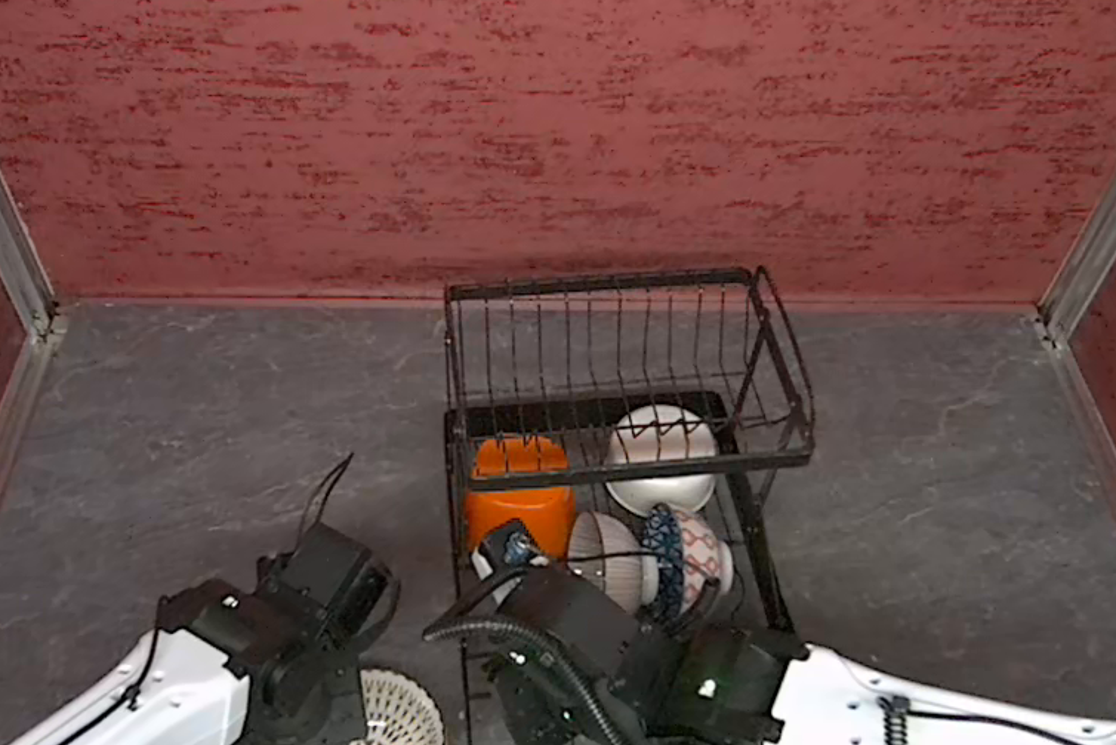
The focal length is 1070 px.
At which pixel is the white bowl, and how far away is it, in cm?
(687, 493), 100.7 cm
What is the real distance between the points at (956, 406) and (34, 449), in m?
0.983
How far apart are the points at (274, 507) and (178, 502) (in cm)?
9.7
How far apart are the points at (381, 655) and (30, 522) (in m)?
0.384
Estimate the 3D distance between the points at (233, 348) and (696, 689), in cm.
79.1
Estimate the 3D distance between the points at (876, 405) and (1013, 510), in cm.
17.2
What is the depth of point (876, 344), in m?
1.220
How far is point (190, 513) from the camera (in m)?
1.063
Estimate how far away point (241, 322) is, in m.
1.227
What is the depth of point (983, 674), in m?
0.967
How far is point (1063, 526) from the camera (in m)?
1.061
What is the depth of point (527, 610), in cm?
60.0
